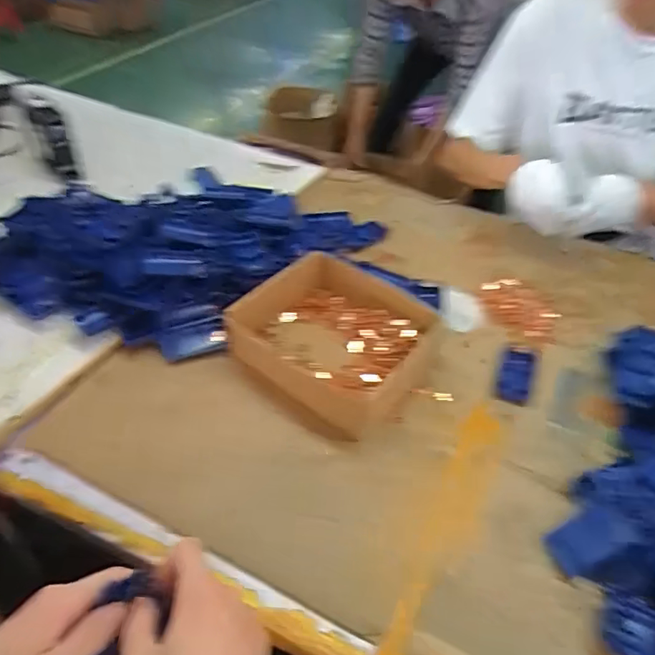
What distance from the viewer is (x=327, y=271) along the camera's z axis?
743mm

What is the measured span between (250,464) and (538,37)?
0.818m

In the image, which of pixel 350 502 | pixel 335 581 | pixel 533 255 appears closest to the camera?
pixel 335 581

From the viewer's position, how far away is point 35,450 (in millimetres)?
579

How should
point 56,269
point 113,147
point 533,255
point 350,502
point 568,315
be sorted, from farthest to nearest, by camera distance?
point 113,147 → point 533,255 → point 568,315 → point 56,269 → point 350,502

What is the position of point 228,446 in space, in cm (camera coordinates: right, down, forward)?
(-11.0, 13.3, 59.3)

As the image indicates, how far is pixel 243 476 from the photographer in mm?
567

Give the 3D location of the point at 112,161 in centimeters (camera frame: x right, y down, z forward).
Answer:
(-40.4, -31.1, 101.5)

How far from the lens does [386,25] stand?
1.672 metres

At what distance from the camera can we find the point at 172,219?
77.8 cm

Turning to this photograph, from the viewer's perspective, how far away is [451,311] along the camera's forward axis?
0.781 metres

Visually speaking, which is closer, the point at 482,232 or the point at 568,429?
the point at 568,429

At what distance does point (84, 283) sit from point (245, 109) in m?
2.103

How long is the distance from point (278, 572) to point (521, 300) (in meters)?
0.499

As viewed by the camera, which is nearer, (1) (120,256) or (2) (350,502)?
(2) (350,502)

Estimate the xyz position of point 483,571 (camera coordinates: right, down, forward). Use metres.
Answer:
(0.149, 0.233, 0.502)

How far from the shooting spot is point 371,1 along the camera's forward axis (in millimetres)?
1561

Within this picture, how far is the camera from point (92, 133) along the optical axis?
1025 millimetres

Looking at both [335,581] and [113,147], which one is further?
[113,147]

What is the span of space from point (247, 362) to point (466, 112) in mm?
692

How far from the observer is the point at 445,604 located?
481mm

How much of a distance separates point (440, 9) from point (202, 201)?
44.42 inches

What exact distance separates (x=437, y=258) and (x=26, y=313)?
1.992 feet
